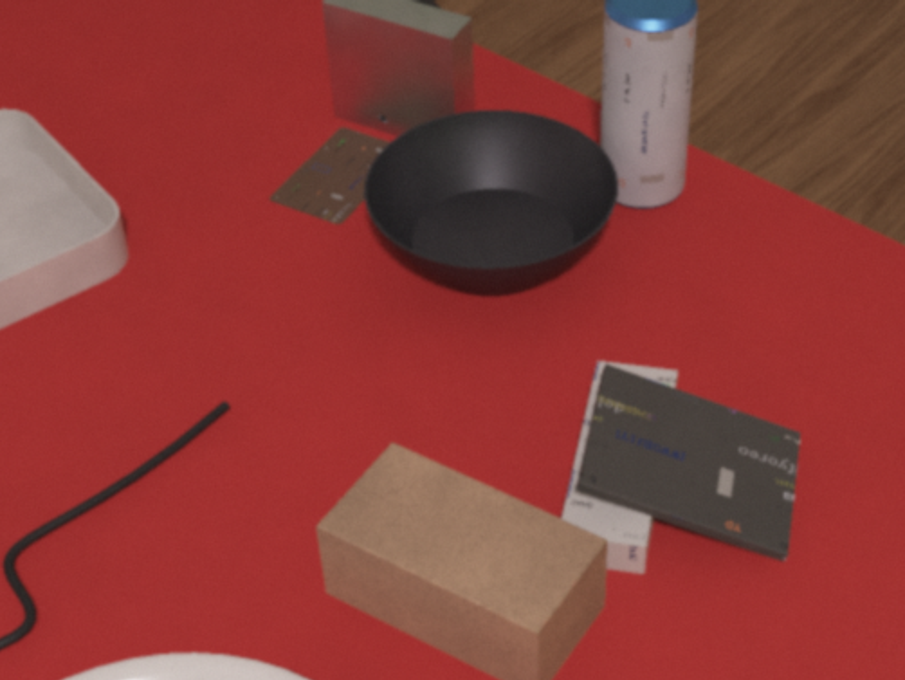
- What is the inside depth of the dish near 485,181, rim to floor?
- 0.040 m
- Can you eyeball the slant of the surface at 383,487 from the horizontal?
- 0 degrees
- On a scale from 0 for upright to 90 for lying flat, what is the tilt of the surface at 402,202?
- 35 degrees
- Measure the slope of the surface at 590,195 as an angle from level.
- 57 degrees
